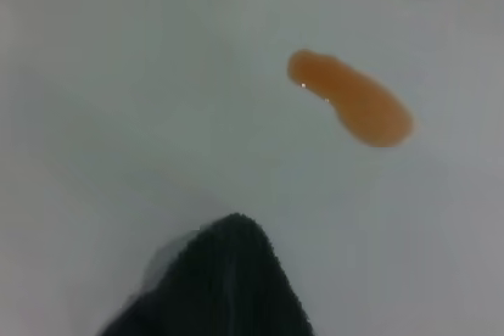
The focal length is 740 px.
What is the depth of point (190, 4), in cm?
31.4
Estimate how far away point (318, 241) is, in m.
0.278
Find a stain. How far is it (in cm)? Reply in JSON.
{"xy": [348, 96], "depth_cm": 31.4}
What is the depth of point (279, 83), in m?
0.307
